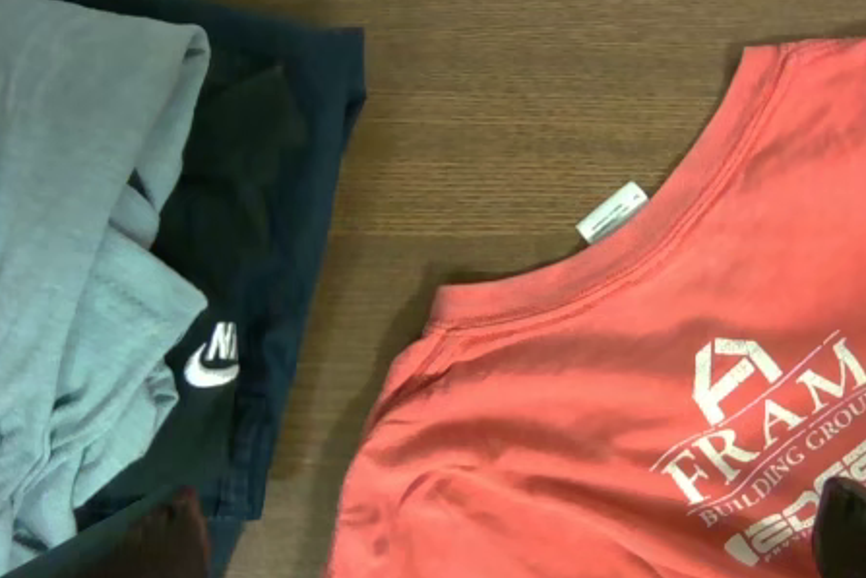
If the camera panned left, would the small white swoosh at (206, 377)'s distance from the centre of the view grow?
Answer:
No
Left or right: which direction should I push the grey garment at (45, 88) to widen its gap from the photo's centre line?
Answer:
Left
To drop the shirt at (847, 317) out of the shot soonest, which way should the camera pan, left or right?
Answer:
Left
